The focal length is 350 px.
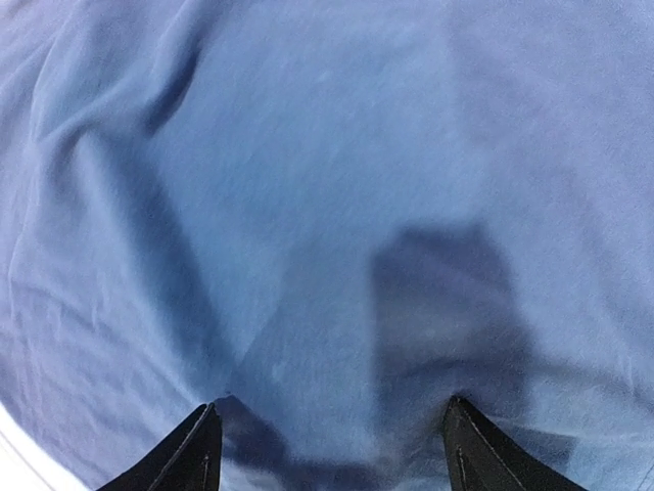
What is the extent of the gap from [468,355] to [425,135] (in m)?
0.064

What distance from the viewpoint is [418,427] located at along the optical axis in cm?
9.5

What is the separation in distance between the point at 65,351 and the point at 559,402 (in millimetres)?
210

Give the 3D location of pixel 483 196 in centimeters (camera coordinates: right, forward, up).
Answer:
(4.3, 8.9, 1.3)

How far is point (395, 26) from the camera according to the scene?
0.302ft

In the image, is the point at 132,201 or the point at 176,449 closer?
the point at 176,449

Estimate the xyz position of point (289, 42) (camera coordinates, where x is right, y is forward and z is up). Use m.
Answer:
(-0.013, 0.100, 0.066)

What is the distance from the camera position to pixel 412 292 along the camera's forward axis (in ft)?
0.310

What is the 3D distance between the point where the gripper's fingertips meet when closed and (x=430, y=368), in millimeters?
33

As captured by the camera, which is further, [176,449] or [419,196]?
[419,196]

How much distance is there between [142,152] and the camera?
0.114 metres

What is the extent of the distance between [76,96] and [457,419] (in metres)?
0.201

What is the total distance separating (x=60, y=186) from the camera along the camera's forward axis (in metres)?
0.129

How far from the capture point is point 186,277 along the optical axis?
0.366 feet

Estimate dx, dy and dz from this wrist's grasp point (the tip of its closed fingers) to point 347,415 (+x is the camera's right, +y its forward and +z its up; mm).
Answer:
(5, 8, -1)

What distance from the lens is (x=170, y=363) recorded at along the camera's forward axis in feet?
0.382

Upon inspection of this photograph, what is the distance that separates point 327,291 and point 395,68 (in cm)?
6.9

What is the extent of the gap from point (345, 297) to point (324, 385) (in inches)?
1.15

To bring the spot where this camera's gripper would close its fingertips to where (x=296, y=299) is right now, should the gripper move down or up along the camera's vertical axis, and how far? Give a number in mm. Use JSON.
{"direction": "up", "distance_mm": 36}

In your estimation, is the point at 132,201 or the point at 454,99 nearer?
the point at 454,99

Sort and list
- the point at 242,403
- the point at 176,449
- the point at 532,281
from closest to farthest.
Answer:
the point at 176,449
the point at 532,281
the point at 242,403

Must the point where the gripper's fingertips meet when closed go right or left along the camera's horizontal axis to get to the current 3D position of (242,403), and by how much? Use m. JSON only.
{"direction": "left", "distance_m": 0.031}

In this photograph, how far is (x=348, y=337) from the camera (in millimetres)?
100

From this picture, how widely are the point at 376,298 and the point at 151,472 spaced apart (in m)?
0.073

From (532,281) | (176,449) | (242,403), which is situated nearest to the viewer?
(176,449)

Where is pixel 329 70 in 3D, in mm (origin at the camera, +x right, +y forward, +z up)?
(0, 98, 53)

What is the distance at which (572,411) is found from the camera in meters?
0.084
